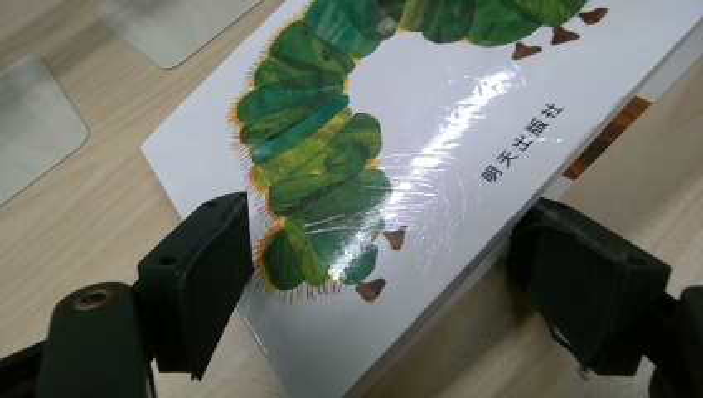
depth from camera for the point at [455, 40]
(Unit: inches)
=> Around 3.7 inches.
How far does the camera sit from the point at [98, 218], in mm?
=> Approximately 159 millimetres.
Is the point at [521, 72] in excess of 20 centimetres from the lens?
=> no
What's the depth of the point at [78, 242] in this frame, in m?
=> Estimated at 0.154 metres.
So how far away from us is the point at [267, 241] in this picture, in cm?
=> Close to 9.5 centimetres.
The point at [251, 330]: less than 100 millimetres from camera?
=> yes
